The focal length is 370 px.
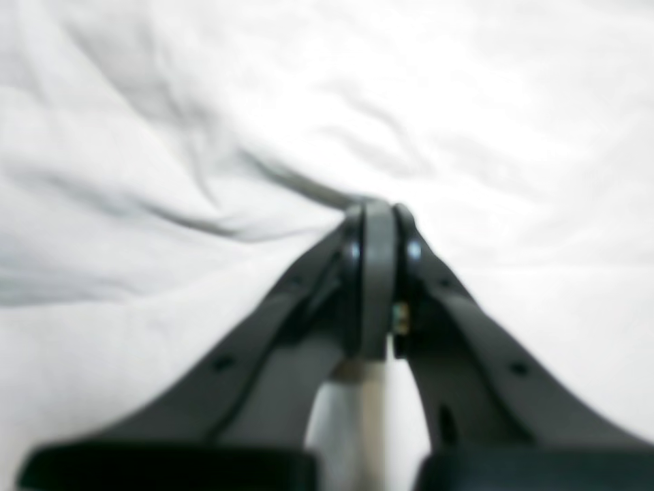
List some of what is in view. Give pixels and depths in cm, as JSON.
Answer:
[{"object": "t-shirt", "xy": [131, 170], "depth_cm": 12.6}]

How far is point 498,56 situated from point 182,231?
0.424 feet

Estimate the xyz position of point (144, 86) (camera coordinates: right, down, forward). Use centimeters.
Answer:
(-5.9, -5.2, 12.8)

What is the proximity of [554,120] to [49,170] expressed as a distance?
174mm

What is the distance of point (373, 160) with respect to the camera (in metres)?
0.130

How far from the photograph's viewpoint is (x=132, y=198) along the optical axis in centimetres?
12.6

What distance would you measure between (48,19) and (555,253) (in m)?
0.189

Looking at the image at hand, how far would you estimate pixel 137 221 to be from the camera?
0.128 m

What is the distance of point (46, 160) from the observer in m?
0.126

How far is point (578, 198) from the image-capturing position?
0.132 m

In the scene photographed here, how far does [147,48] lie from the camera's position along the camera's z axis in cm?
12.6

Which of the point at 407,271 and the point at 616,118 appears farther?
the point at 616,118

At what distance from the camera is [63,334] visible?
127 mm

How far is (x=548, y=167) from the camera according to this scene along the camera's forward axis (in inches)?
5.19

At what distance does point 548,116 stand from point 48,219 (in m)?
0.176

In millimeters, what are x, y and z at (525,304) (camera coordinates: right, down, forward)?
(75, 22, 132)
